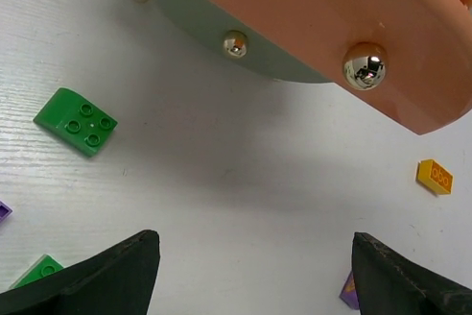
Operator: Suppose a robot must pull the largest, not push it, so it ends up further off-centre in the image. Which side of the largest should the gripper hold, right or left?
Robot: right
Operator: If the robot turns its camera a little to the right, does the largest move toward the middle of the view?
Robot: yes
